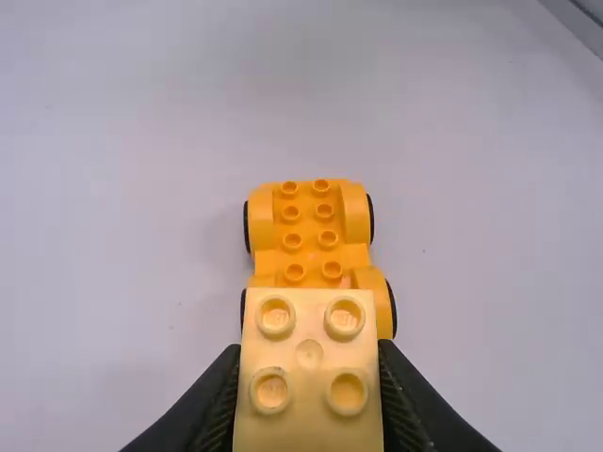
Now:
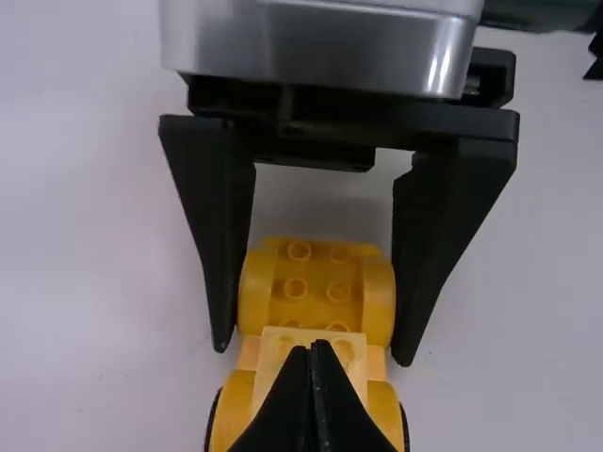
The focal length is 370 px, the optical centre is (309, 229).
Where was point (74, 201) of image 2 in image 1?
[116, 189]
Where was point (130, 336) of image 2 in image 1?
[188, 277]
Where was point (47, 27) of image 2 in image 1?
[56, 60]
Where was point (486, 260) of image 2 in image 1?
[458, 186]
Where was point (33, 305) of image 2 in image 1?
[102, 267]
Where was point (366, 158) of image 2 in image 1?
moved
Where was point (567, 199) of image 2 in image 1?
[512, 136]
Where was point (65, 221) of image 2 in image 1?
[112, 204]
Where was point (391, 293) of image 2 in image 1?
moved
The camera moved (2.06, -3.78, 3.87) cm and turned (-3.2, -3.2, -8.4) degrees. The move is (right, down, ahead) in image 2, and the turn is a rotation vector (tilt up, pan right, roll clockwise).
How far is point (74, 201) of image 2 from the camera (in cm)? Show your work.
In image 1: (116, 189)
Lens distortion: small
Corrected for the turn = (116, 189) rotated by (3.2, 3.2, 8.4) degrees = (149, 143)
Parallax in x = 149 − 74 = 75 px
Pixels from centre = 149 − 309 = -160 px
Depth = (focal length × move right − pixels from centre × move ahead) ÷ parallax = (370 × 2.06 − (-160) × 3.87) ÷ 75 = (762.2 − (-619.2)) ÷ 75 = 1381.4 ÷ 75 = 18.4 cm
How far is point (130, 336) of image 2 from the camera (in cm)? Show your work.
In image 1: (188, 277)
Lens distortion: small
Corrected for the turn = (188, 277) rotated by (3.2, 3.2, 8.4) degrees = (207, 239)
Parallax in y = 239 − 336 = -97 px
Pixels from centre = 239 − 229 = 10 px
Depth = (focal length × move down − pixels from centre × move ahead) ÷ parallax = (370 × (-3.78) − 10 × 3.87) ÷ (-97) = (-1398.6 − 38.7) ÷ (-97) = -1437.3 ÷ (-97) = 14.8 cm
